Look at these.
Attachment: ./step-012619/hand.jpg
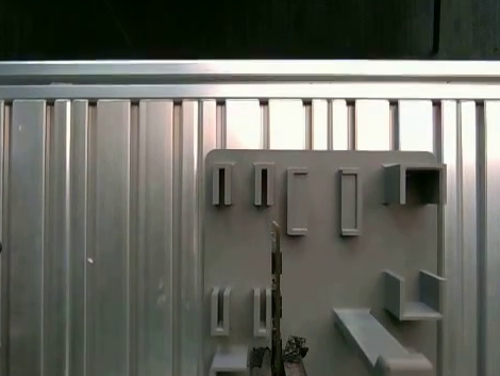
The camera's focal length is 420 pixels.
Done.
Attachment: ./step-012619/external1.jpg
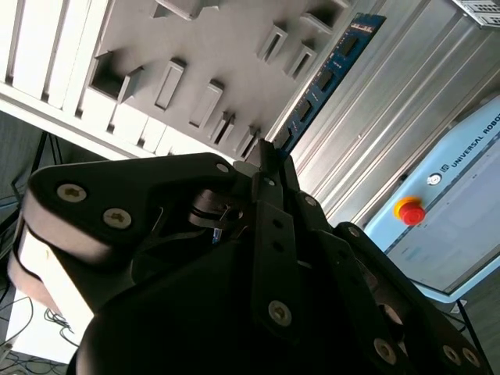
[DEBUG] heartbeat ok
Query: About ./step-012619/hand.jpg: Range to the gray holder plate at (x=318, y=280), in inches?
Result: 14.8
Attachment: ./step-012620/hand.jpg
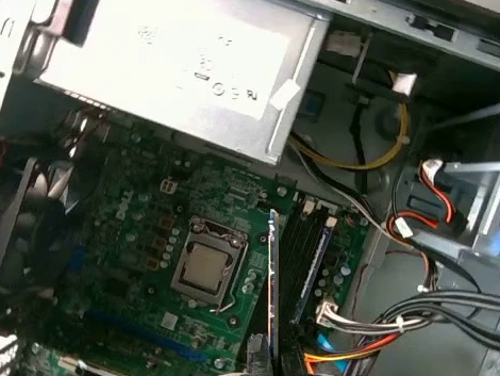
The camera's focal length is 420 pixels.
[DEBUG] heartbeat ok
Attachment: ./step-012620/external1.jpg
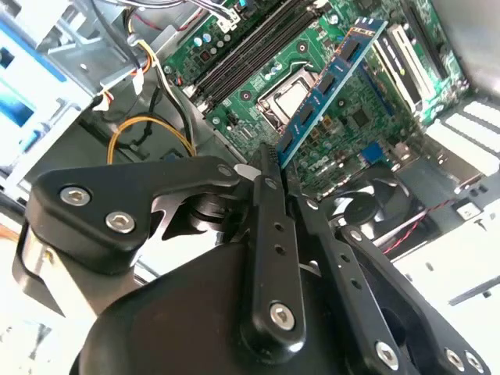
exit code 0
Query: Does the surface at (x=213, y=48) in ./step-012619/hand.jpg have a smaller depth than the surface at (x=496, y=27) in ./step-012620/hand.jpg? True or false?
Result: false
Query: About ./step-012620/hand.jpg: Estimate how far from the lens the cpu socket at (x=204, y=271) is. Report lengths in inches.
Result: 13.9
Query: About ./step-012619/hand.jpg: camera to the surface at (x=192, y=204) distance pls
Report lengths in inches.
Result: 15.1
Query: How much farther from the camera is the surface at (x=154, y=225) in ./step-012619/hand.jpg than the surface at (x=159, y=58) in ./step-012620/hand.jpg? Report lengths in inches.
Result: 6.6
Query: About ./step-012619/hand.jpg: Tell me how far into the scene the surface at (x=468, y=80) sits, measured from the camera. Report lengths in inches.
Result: 15.2
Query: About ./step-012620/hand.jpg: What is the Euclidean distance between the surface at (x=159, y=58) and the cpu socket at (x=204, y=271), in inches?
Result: 7.7
